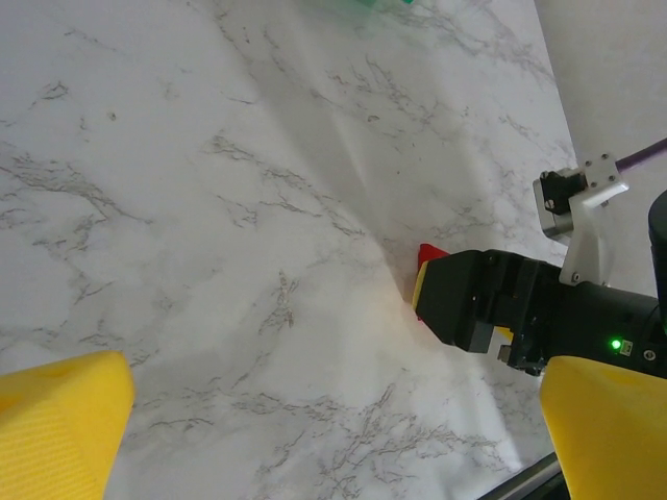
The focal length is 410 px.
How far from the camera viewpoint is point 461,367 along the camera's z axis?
335mm

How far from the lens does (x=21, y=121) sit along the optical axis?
190mm

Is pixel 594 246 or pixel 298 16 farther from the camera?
pixel 298 16

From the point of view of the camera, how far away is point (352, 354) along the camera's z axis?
0.27 m

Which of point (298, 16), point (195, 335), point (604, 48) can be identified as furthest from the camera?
point (604, 48)

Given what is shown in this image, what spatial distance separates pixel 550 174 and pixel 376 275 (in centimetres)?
13.3

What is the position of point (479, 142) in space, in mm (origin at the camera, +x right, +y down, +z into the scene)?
(160, -115, 441)

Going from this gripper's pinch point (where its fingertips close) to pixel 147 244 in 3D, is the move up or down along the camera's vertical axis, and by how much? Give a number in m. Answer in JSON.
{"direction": "up", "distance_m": 0.032}

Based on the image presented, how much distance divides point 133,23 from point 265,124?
0.09 meters

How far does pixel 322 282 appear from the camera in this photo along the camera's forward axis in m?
0.27

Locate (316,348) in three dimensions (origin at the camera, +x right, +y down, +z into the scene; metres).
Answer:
(-0.010, 0.063, 0.257)

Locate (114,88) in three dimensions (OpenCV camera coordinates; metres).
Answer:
(-0.119, -0.087, 0.220)

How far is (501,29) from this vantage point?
1.807 ft

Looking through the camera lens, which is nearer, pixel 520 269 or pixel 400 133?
pixel 520 269

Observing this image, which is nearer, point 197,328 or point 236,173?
point 197,328

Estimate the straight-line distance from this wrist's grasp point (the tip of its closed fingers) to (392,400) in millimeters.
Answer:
206

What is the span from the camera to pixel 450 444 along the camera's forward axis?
306 millimetres

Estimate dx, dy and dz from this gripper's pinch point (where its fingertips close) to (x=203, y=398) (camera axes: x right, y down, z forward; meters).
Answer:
(-0.067, 0.048, 0.114)

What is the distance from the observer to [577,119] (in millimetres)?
635

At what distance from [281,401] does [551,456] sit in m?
0.30

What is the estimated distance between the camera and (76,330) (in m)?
0.18

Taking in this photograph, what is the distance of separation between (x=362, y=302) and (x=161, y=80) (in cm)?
19.0

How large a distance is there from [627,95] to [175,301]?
68.5 centimetres

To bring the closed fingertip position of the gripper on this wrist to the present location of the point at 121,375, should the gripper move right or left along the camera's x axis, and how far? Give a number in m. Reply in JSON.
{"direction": "left", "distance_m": 0.049}

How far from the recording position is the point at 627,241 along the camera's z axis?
58.5 cm

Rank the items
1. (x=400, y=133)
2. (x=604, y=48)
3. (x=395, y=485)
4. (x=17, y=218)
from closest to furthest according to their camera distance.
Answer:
1. (x=17, y=218)
2. (x=395, y=485)
3. (x=400, y=133)
4. (x=604, y=48)

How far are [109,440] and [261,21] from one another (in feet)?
0.96
